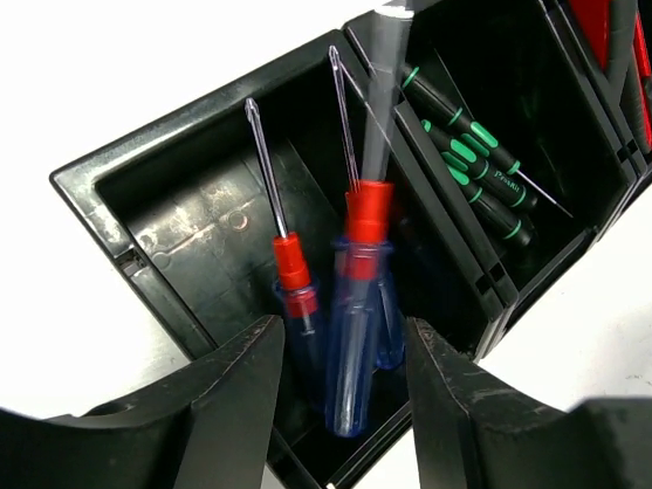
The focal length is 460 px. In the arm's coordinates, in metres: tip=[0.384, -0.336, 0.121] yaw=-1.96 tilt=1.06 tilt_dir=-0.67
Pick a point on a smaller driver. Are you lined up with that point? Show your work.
Smaller driver: at (292, 286)
Spot straight below the gripper: (261, 328)
Gap right in the picture: about 0.001 m
Gap up in the picture: about 0.018 m
Picture right, in the arm's axes = (cos(yaw), sin(yaw)) = (cos(-1.96), sin(-1.96)) = (-0.379, -0.925)
Picture up, in the arm's axes = (-sin(yaw), cos(yaw)) = (0.925, -0.379)
Move = gap right * picture right + gap up * picture up = 0.001 * (-0.379, -0.925) + 0.018 * (0.925, -0.379) = (0.016, -0.008) m
Target = tip + move = (0.384, -0.336) + (0.016, -0.008) = (0.400, -0.344) m
Distance to move = sqrt(0.016^2 + (-0.008)^2) = 0.018 m
Lined up (within 0.02 m)? 0.018 < 0.02, so yes
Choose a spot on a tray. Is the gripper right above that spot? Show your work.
Tray: at (100, 185)
Spot straight below the gripper: (261, 328)
Gap right in the picture: about -0.073 m
Gap up in the picture: about 0.044 m
Picture right, in the arm's axes = (cos(yaw), sin(yaw)) = (cos(-1.96), sin(-1.96)) = (-0.379, -0.925)
Picture up, in the arm's axes = (-sin(yaw), cos(yaw)) = (0.925, -0.379)
Move = gap right * picture right + gap up * picture up = -0.073 * (-0.379, -0.925) + 0.044 * (0.925, -0.379) = (0.068, 0.051) m
Target = tip + move = (0.384, -0.336) + (0.068, 0.051) = (0.452, -0.285) m
Distance to move = sqrt(0.068^2 + 0.051^2) = 0.085 m
Lined up (within 0.02 m)? 0.085 >= 0.02, so no
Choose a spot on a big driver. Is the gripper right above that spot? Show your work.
Big driver: at (354, 344)
Spot straight below the gripper: (261, 328)
Gap right in the picture: about 0.028 m
Gap up in the picture: about -0.008 m
Picture right, in the arm's axes = (cos(yaw), sin(yaw)) = (cos(-1.96), sin(-1.96)) = (-0.379, -0.925)
Picture up, in the arm's axes = (-sin(yaw), cos(yaw)) = (0.925, -0.379)
Move = gap right * picture right + gap up * picture up = 0.028 * (-0.379, -0.925) + (-0.008) * (0.925, -0.379) = (-0.018, -0.023) m
Target = tip + move = (0.384, -0.336) + (-0.018, -0.023) = (0.366, -0.359) m
Distance to move = sqrt((-0.018)^2 + (-0.023)^2) = 0.029 m
Lined up (within 0.02 m)? 0.029 >= 0.02, so no
